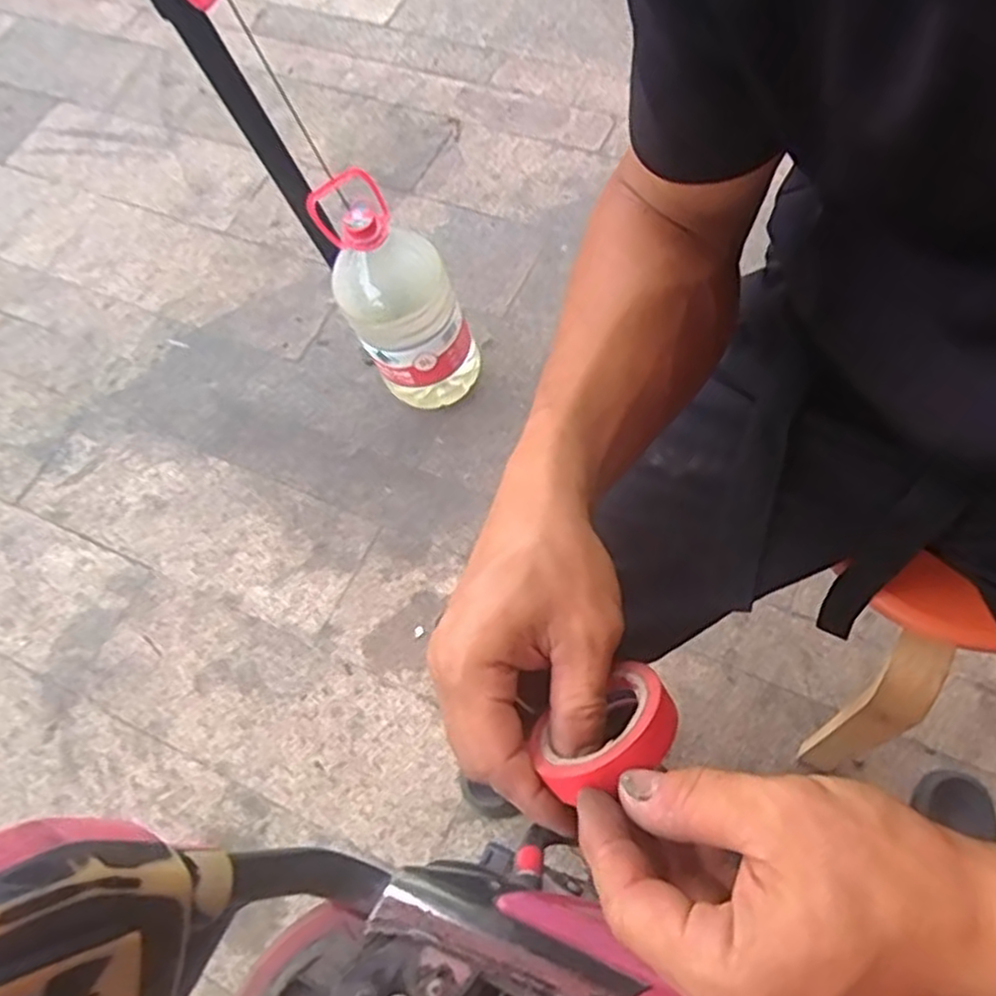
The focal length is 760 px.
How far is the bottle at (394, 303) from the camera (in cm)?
108.9
